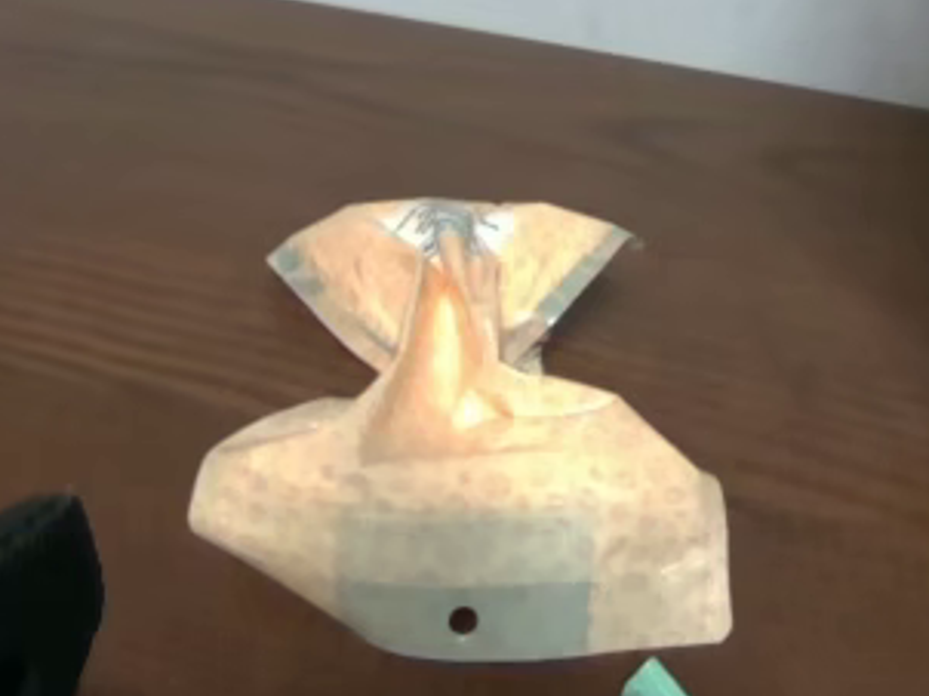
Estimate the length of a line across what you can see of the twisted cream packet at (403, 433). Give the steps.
True size ≈ 11.8 cm
Opposite edges: (218, 444), (642, 420)
Apparent size = √((642 − 218)² + (444 − 420)²) = 425 px
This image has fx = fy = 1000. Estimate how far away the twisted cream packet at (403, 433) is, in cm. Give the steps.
Depth = focal length × true size ÷ apparent size = 1000 × 11.8 ÷ 425 = 27.8 cm
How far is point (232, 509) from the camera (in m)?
0.265
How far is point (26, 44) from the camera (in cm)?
53.4
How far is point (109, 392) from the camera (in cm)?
33.0
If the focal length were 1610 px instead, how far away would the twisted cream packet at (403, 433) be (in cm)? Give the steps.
Depth = focal length × true size ÷ apparent size = 1610 × 11.8 ÷ 425 = 44.7 cm
